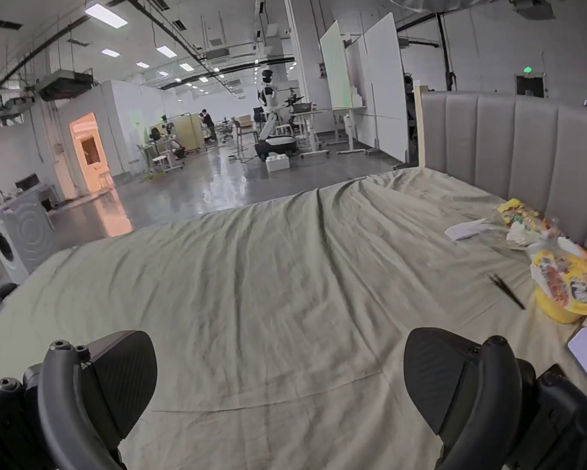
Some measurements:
What's the camera depth reading for the surface at (253, 287) in cm? Round it. Number only.
Answer: 51
Work out which of the surface at (459, 135) and the surface at (374, 32) is closer to the camera.
Answer: surface at (459, 135)
Which is nearer to the camera, would you say: the surface at (265, 182) or the surface at (374, 383)?
Answer: surface at (374, 383)
camera to the surface at (284, 39) distance pls
Report lengths in cm. Round it. Number only.
Answer: 559
Distance from camera to the surface at (438, 224): does it exceed 30 centimeters? (Y/N)
Answer: Y
